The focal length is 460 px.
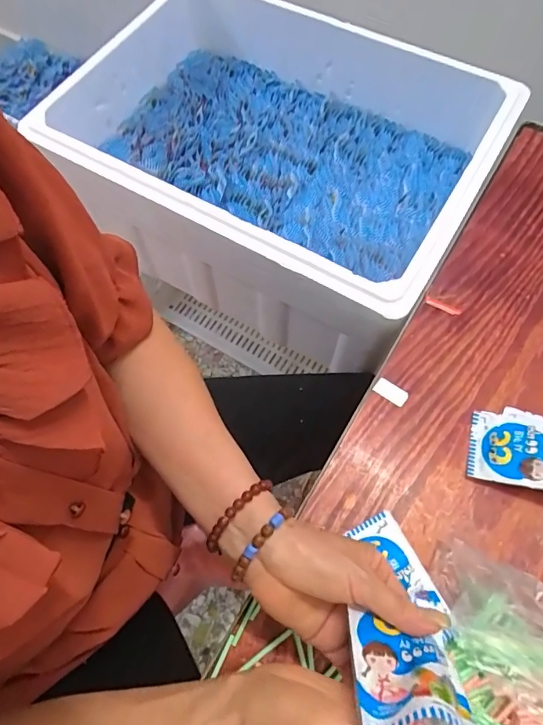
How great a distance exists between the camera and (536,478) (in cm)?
40.3

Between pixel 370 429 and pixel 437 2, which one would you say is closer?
pixel 370 429

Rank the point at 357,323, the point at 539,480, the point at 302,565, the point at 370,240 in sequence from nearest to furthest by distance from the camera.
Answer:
the point at 302,565, the point at 539,480, the point at 357,323, the point at 370,240

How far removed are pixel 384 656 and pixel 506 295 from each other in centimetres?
39.1

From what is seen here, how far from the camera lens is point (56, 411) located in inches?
9.01

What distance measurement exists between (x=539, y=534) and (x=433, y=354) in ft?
0.612

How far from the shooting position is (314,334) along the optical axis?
0.622 metres

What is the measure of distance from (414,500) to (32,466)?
1.043 ft

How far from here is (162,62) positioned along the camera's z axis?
786mm

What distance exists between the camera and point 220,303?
27.59 inches

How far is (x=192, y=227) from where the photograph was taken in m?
0.564

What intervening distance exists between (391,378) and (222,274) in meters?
0.278

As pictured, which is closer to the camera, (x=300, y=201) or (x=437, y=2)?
(x=437, y=2)

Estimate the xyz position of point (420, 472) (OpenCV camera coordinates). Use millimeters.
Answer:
(137, 102, 428)

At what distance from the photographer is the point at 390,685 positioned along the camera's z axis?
10.17 inches

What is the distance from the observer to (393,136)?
76.5cm

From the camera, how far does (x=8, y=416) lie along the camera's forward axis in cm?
21.6

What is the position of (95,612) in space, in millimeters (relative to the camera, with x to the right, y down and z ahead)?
(-151, 214, 385)

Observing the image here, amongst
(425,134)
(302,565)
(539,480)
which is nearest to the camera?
(302,565)

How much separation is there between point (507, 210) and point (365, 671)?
0.530 meters

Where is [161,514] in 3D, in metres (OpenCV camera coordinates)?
(-0.106, 0.146, 0.436)

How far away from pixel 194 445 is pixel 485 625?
252 mm

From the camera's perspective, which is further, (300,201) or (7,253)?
(300,201)
